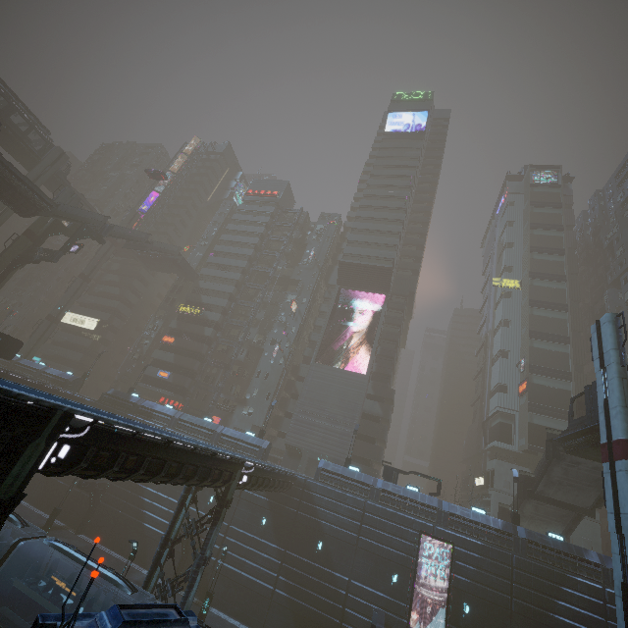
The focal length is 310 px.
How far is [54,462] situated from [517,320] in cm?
6286

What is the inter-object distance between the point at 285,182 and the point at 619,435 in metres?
69.0

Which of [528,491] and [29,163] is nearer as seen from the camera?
[528,491]

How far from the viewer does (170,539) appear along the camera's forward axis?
63.3 ft

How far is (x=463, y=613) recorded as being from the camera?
24.3 metres

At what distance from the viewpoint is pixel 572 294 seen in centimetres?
5516

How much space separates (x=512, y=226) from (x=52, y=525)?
281 ft

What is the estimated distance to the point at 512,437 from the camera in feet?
153

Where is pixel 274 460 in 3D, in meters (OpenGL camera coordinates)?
(-5.79, -21.37, -45.75)

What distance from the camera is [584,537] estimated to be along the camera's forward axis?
3925 centimetres

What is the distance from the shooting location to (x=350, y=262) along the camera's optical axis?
5362 cm

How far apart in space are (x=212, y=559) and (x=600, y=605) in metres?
31.0

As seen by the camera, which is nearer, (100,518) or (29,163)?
(100,518)

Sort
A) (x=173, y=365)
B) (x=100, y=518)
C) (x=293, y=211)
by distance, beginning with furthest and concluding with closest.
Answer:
(x=293, y=211), (x=173, y=365), (x=100, y=518)

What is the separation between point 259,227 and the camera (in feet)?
213

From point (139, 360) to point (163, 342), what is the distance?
5.71 metres

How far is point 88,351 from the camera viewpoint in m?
61.6

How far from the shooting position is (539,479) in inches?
1153

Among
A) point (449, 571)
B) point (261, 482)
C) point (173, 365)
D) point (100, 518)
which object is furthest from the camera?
point (173, 365)

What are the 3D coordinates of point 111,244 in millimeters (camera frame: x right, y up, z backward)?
(-40070, 13680, -62094)

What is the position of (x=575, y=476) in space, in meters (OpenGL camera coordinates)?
(22.75, -14.13, -27.31)

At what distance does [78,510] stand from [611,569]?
49.3 meters

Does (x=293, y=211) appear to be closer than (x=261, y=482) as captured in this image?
No
